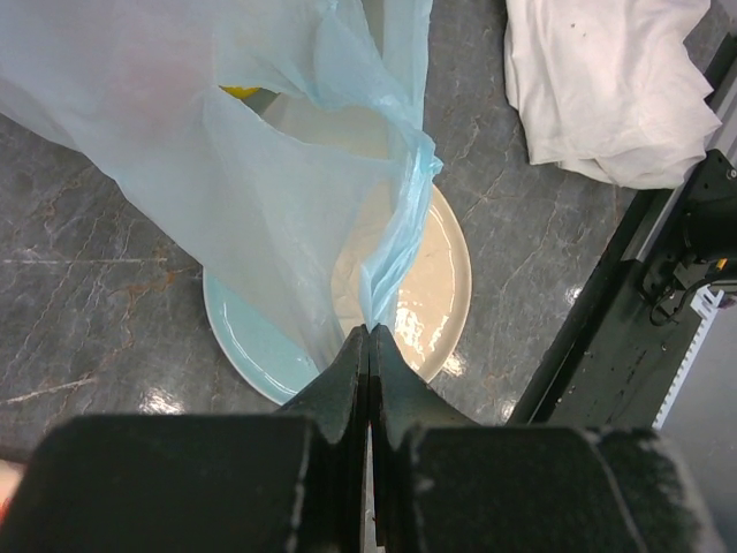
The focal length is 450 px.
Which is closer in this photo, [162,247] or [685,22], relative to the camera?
[162,247]

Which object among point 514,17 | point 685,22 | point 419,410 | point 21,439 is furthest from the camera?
point 685,22

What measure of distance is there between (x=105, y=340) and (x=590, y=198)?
0.436m

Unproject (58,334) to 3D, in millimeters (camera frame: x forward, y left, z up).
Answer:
(286, 203, -36)

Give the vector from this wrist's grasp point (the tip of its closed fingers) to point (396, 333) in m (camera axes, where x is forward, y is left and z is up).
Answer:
(0.210, -0.019, -0.025)

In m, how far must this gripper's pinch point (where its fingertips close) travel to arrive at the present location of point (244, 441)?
0.118

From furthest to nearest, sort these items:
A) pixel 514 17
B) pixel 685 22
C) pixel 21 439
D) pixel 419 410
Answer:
pixel 685 22, pixel 514 17, pixel 21 439, pixel 419 410

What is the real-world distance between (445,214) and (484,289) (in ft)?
0.253

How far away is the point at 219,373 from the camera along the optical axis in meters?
0.319

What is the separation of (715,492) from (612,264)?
11.00 inches

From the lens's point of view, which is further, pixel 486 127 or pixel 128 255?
pixel 486 127

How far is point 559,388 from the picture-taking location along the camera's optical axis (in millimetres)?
425

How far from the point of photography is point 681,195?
0.486 metres

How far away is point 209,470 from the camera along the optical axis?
3.1 cm

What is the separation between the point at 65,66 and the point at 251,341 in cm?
19.1

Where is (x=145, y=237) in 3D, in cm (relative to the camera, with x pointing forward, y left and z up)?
(30.6, 15.6, 2.7)

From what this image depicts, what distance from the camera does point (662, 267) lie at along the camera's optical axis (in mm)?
464

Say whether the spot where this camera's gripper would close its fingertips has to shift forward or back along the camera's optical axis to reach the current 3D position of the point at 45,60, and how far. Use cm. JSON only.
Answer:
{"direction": "forward", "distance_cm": 7.9}

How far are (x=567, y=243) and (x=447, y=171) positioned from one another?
0.143 metres

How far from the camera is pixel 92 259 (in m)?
0.294

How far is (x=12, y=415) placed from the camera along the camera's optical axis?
0.904 feet

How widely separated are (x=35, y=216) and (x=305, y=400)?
29.1 centimetres

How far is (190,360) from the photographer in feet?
1.025

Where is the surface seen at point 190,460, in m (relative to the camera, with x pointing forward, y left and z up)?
(0.031, 0.013, -0.013)

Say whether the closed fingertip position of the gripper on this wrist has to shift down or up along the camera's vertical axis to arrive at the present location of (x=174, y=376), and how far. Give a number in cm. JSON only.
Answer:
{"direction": "down", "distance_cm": 4.9}

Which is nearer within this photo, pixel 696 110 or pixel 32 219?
pixel 32 219

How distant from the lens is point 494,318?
40.1 centimetres
